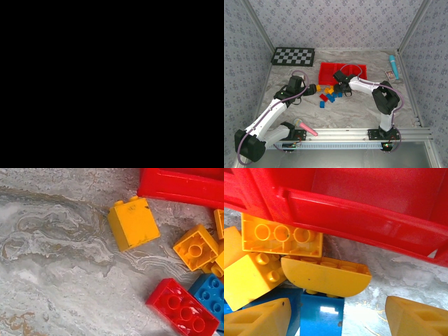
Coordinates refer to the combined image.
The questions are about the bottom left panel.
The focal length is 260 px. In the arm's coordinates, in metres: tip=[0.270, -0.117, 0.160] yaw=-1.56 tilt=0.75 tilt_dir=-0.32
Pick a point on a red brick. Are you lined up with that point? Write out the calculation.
Red brick: pixel (182, 312)
Going straight down, the gripper lands at: (77, 314)
Gap right in the picture ≈ 0.096 m
Gap up in the picture ≈ 0.001 m
Picture right, in the arm's axes = (cos(yaw), sin(yaw)) = (cos(-1.56), sin(-1.56)) = (0.011, -1.000)
Picture up, in the arm's axes = (-sin(yaw), cos(yaw)) = (1.000, 0.011)
Move = gap right * picture right + gap up * picture up = 0.096 * (0.011, -1.000) + 0.001 * (1.000, 0.011) = (0.002, -0.096) m
Target = tip + move = (0.270, -0.117) + (0.002, -0.096) = (0.272, -0.213) m
Distance to move = sqrt(0.002^2 + (-0.096)^2) = 0.096 m
Lined up (within 0.02 m)? 0.096 >= 0.02, so no
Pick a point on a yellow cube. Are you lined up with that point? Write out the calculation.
Yellow cube: pixel (133, 223)
Going straight down, the gripper lands at: (77, 314)
Gap right in the picture ≈ 0.042 m
Gap up in the picture ≈ 0.078 m
Picture right, in the arm's axes = (cos(yaw), sin(yaw)) = (cos(-1.56), sin(-1.56)) = (0.011, -1.000)
Picture up, in the arm's axes = (-sin(yaw), cos(yaw)) = (1.000, 0.011)
Move = gap right * picture right + gap up * picture up = 0.042 * (0.011, -1.000) + 0.078 * (1.000, 0.011) = (0.078, -0.041) m
Target = tip + move = (0.270, -0.117) + (0.078, -0.041) = (0.348, -0.158) m
Distance to move = sqrt(0.078^2 + (-0.041)^2) = 0.088 m
Lined up (within 0.02 m)? 0.088 >= 0.02, so no
